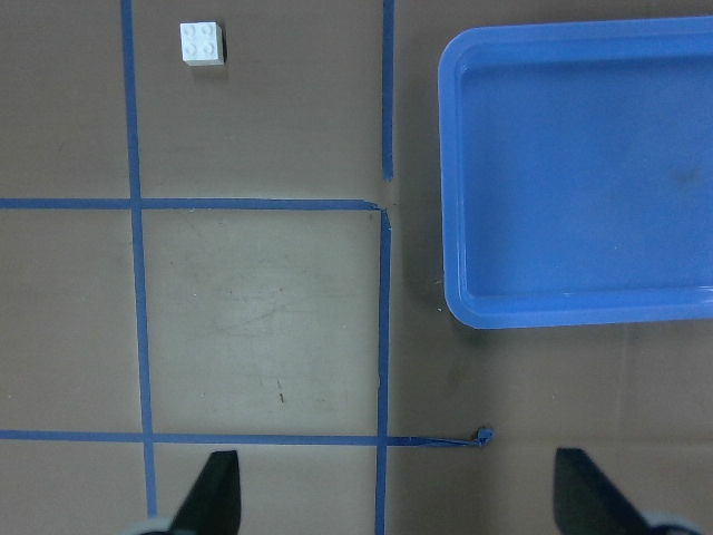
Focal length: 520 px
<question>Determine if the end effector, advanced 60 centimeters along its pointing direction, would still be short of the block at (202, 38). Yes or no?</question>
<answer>no</answer>
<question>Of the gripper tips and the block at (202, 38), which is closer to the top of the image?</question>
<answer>the block at (202, 38)</answer>
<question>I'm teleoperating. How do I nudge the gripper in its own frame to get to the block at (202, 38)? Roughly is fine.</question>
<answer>0.16 meters left, 0.23 meters up, 0.33 meters forward</answer>
